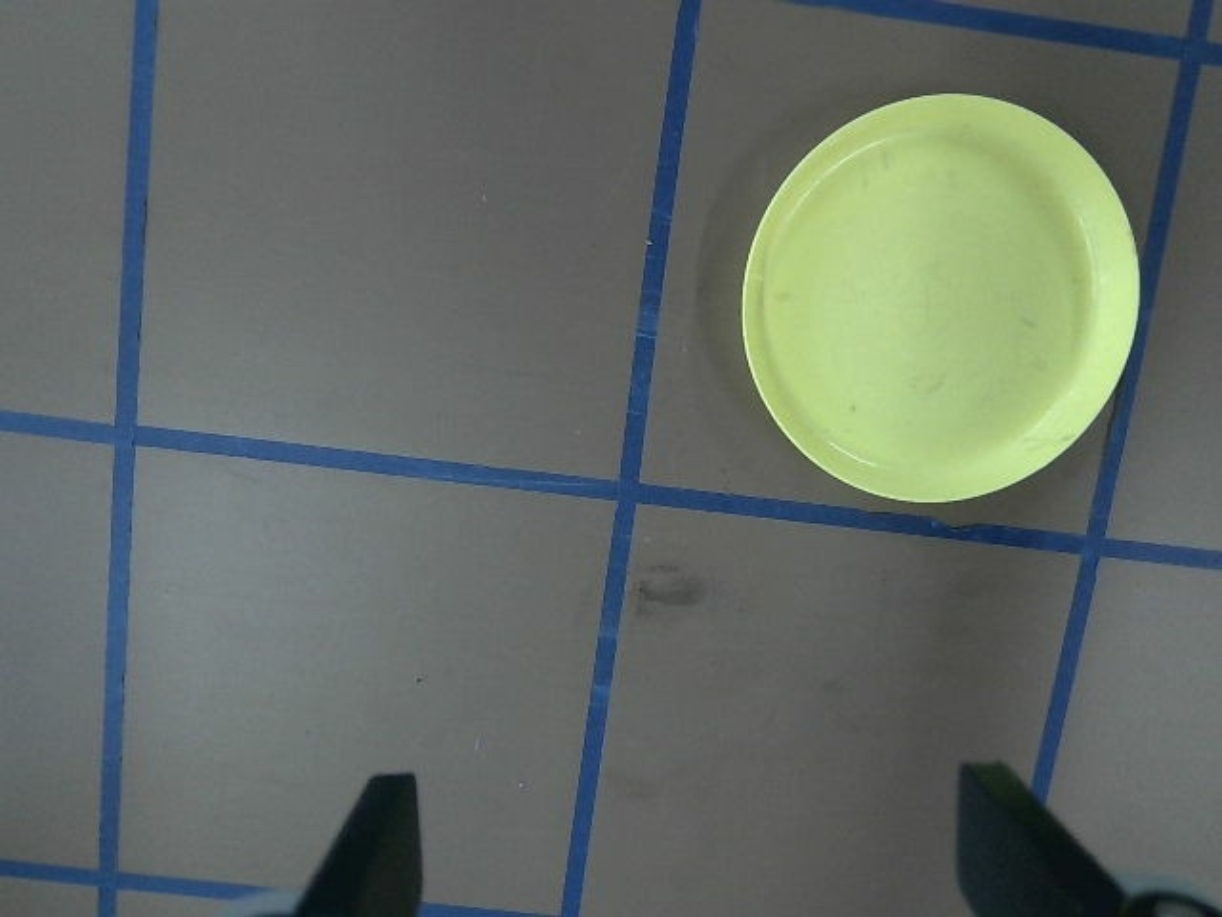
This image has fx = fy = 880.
For a 14 cm opening, is the yellow plate narrow enough?
No
